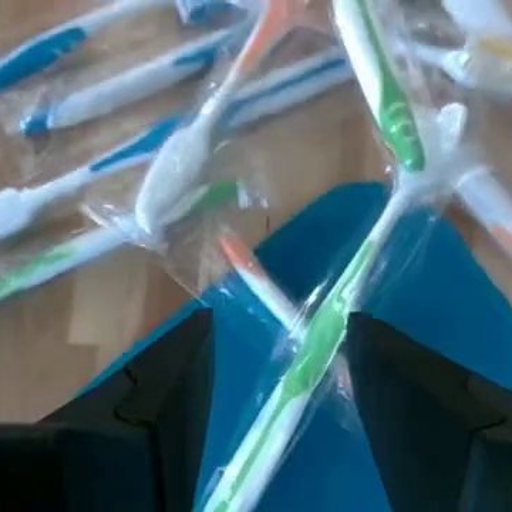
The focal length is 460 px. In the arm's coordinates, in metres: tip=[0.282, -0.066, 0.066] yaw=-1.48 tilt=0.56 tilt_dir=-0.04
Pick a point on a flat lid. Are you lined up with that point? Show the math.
Flat lid: pixel (464, 310)
Where the gripper would land: (255, 345)
Error right in the picture ≈ 0.077 m
Error up in the picture ≈ 0.012 m
Picture right, in the arm's axes = (cos(yaw), sin(yaw)) = (cos(-1.48), sin(-1.48)) = (0.091, -0.996)
Picture up, in the arm's axes = (-sin(yaw), cos(yaw)) = (0.996, 0.091)
Move = error right * picture right + error up * picture up = 0.077 * (0.091, -0.996) + 0.012 * (0.996, 0.091) = (0.019, -0.076) m
Goal = tip + move = (0.282, -0.066) + (0.019, -0.076) = (0.301, -0.142) m
Distance to move = sqrt(0.019^2 + (-0.076)^2) = 0.078 m
Lined up (within 0.02 m)? 0.078 >= 0.02, so no
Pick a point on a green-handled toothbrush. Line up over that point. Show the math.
Green-handled toothbrush: pixel (329, 320)
Where the gripper would land: (255, 345)
Error right in the picture ≈ 0.022 m
Error up in the picture ≈ 0.007 m
Picture right, in the arm's axes = (cos(yaw), sin(yaw)) = (cos(-1.48), sin(-1.48)) = (0.091, -0.996)
Picture up, in the arm's axes = (-sin(yaw), cos(yaw)) = (0.996, 0.091)
Move = error right * picture right + error up * picture up = 0.022 * (0.091, -0.996) + 0.007 * (0.996, 0.091) = (0.009, -0.021) m
Goal = tip + move = (0.282, -0.066) + (0.009, -0.021) = (0.291, -0.087) m
Distance to move = sqrt(0.009^2 + (-0.021)^2) = 0.023 m
Lined up before the move (within 0.02 m)? 0.023 >= 0.02, so no
